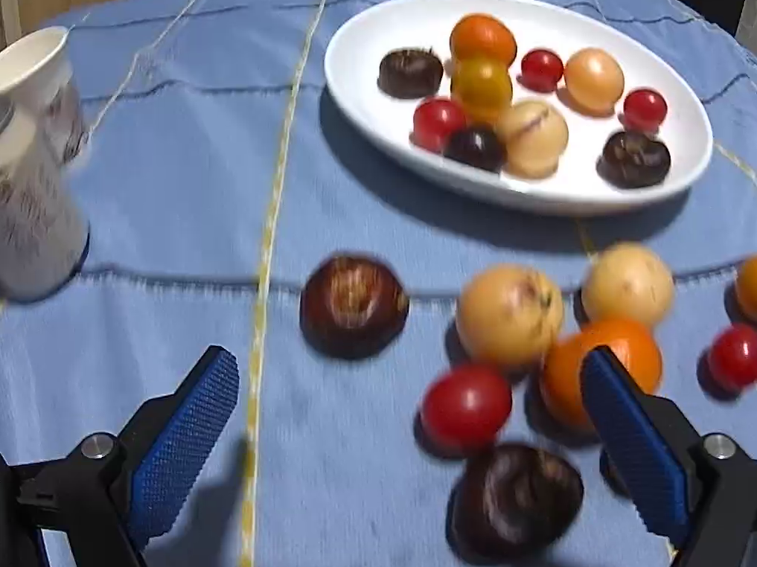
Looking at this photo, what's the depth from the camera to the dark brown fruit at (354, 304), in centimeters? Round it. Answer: 17 cm
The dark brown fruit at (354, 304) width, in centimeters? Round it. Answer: 4 cm
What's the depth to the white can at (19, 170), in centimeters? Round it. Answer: 14 cm
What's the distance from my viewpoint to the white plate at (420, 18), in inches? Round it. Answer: 13 in
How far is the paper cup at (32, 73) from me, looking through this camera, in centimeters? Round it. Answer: 18 cm
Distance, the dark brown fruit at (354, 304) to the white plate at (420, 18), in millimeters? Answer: 257 mm
